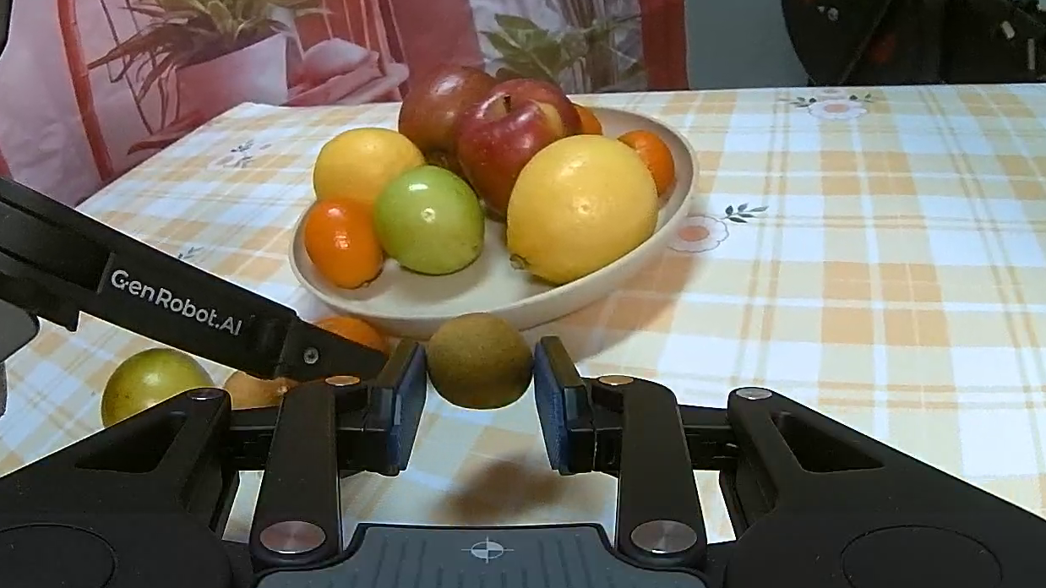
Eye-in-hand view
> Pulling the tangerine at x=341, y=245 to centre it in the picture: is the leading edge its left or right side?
Right
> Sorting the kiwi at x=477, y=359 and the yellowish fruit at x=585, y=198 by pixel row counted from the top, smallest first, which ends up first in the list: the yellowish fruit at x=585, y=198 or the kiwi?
The yellowish fruit
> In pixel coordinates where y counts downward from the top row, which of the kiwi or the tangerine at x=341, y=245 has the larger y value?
The kiwi
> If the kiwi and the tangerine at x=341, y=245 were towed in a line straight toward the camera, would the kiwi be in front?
Yes
